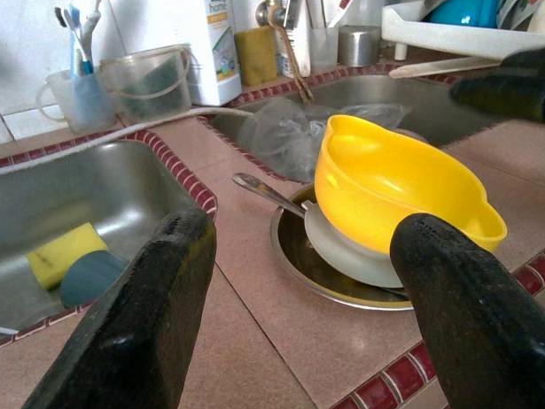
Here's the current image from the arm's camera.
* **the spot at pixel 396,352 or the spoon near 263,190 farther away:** The spoon near 263,190.
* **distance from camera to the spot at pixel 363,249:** 227 millimetres.
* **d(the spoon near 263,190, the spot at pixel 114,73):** 322 millimetres.
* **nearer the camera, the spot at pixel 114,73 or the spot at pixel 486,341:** The spot at pixel 486,341.
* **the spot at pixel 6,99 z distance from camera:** 505 millimetres.
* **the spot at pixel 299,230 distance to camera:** 272 millimetres.
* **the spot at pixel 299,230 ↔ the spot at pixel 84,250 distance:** 375 millimetres.
